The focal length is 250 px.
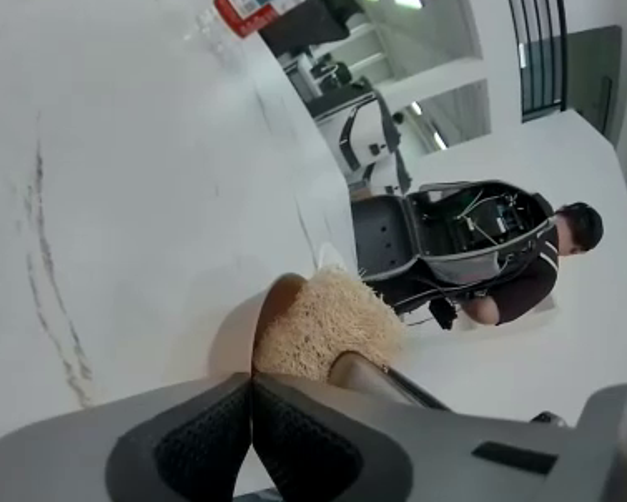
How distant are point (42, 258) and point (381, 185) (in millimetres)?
2733

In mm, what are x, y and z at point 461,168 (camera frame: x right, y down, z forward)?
(1748, -931, 2802)

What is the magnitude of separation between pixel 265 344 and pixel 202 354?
4.1cm

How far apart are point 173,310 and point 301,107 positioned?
0.569 metres

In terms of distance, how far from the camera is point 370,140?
6.723 feet

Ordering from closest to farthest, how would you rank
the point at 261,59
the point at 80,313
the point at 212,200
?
the point at 80,313, the point at 212,200, the point at 261,59

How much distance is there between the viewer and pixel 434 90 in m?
2.536

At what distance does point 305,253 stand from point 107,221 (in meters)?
0.251

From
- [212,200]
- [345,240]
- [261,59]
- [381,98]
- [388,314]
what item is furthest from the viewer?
[381,98]

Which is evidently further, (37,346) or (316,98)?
(316,98)

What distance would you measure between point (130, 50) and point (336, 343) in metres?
0.248

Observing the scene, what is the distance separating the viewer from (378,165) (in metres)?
2.495

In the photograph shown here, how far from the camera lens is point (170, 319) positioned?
11.9 centimetres

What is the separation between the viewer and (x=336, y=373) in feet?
0.428

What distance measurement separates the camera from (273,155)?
1.039ft

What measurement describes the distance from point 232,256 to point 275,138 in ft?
0.738

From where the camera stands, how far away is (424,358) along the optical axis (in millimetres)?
1940

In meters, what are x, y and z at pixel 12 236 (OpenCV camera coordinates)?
(-0.113, -0.006, 0.053)

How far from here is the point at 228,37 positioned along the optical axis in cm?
22.9

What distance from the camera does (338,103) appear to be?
2.055 m

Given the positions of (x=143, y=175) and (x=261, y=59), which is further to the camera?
(x=261, y=59)

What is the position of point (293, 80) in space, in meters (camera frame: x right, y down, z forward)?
(-0.137, -1.855, 2.450)

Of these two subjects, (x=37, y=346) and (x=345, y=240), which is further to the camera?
(x=345, y=240)
